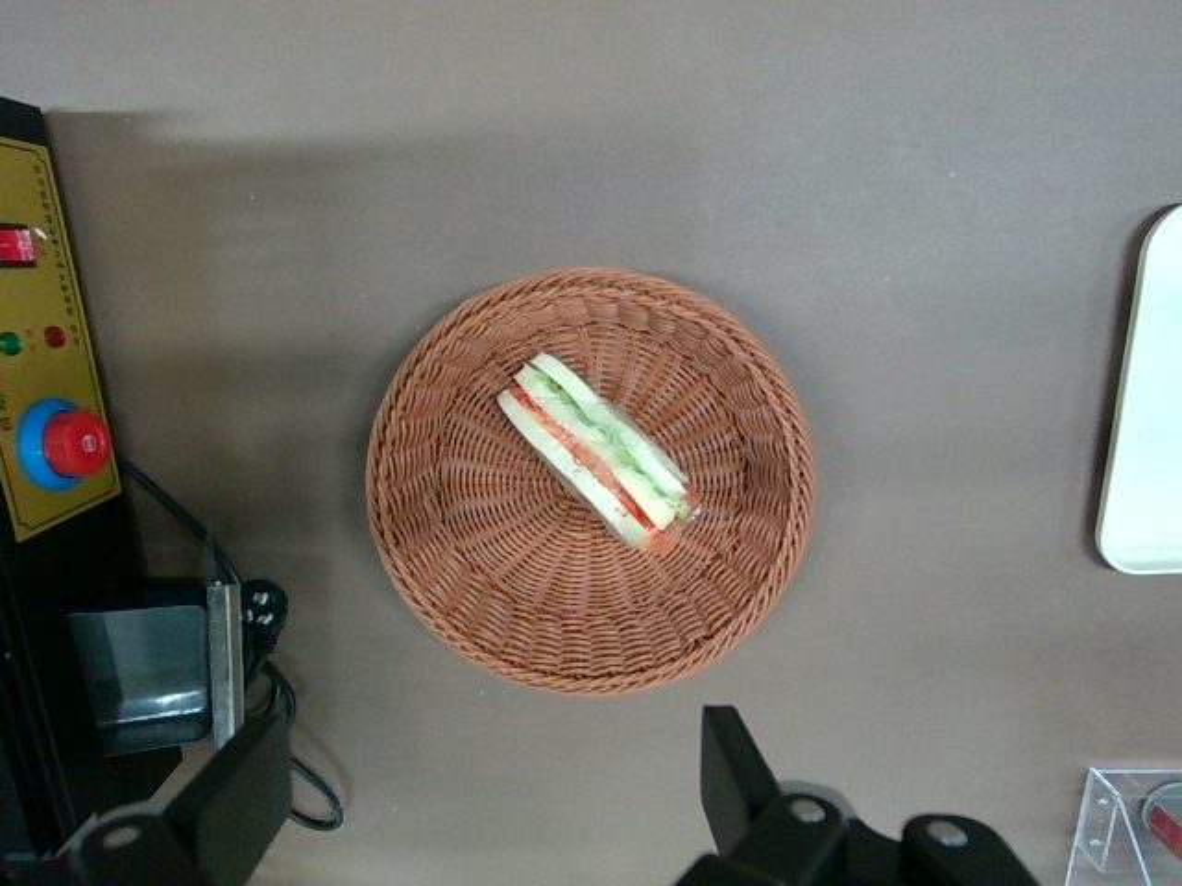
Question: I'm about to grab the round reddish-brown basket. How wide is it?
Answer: 290 millimetres

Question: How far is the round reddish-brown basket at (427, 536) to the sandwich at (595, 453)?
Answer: 157 millimetres

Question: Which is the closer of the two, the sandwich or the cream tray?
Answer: the sandwich

